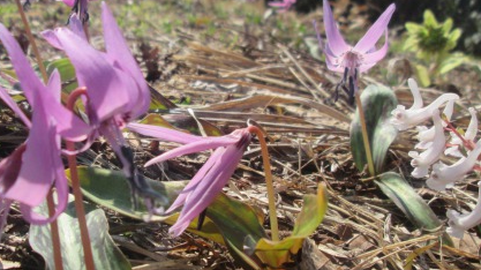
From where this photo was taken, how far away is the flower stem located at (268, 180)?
245 millimeters
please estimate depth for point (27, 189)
173 millimeters
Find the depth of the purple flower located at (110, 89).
180 millimeters
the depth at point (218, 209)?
264 millimeters
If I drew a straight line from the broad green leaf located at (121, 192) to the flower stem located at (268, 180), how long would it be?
58 millimeters
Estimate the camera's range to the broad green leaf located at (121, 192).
263 millimeters
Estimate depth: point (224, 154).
231 millimeters
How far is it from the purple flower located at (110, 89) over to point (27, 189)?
33 millimeters
